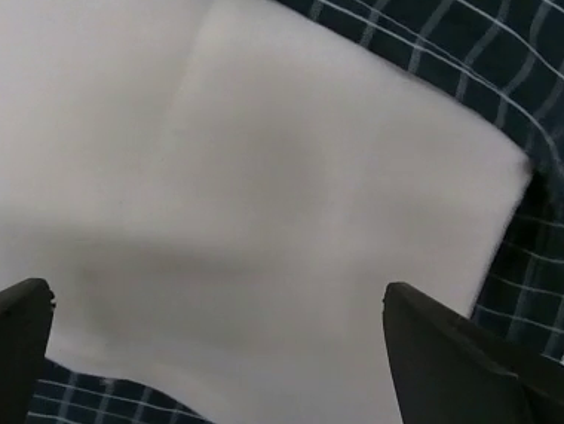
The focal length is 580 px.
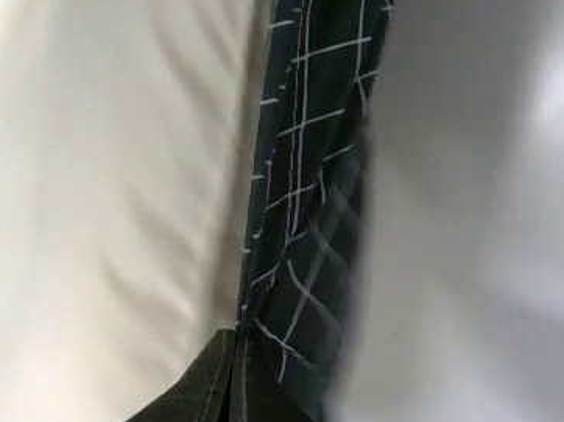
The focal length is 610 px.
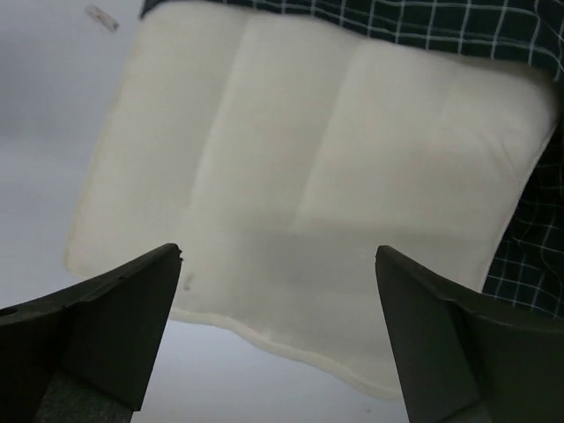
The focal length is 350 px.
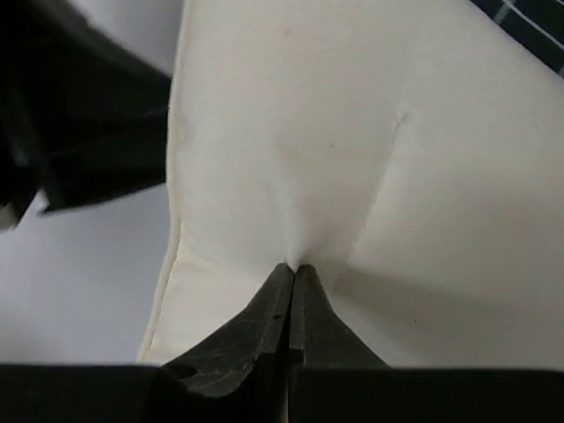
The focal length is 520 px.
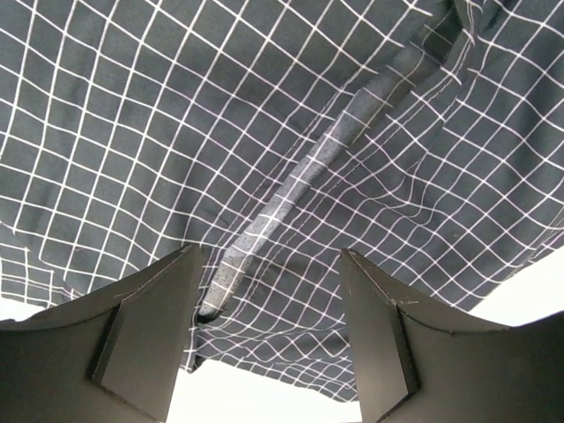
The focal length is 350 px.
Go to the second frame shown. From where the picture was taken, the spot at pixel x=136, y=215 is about 27.5 cm away.
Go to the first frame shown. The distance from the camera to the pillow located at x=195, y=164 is 23.1 cm.
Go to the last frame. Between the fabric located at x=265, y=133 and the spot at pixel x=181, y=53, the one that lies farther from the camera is the fabric located at x=265, y=133.
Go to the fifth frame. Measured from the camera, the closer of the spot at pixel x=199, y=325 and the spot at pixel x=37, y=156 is the spot at pixel x=37, y=156.
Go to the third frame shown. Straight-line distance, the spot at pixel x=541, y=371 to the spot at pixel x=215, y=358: 30.7 cm.
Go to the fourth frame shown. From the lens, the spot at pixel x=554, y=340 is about 16.7 cm away.
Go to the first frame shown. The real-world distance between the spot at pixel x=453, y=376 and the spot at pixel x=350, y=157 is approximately 15.4 cm.
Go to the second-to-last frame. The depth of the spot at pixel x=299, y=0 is 17.4 cm.
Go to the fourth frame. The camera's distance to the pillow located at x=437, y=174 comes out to 17.0 cm.
